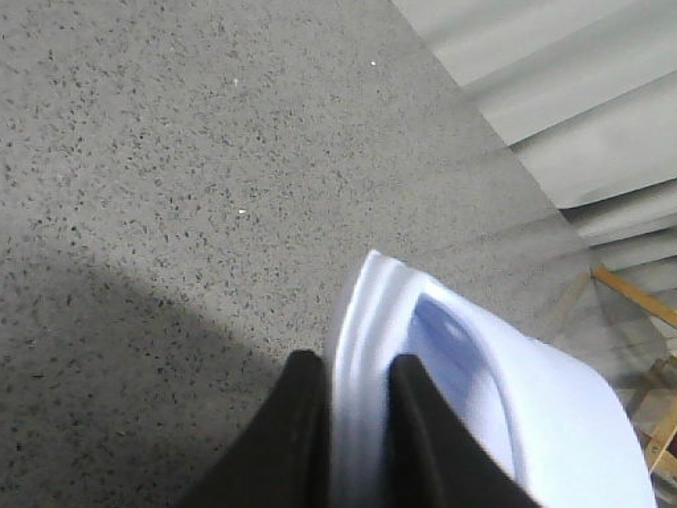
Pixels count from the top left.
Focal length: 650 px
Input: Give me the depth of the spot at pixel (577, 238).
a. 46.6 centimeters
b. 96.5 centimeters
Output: b
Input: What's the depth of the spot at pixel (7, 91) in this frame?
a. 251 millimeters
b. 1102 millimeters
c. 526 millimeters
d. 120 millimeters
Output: a
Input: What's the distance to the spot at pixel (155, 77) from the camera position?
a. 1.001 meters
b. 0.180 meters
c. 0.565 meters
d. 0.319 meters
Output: d
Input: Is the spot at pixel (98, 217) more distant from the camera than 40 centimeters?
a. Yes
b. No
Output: b
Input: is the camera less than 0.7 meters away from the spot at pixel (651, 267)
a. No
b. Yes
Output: a
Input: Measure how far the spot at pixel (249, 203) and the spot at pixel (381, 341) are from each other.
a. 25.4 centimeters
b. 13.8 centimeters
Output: a
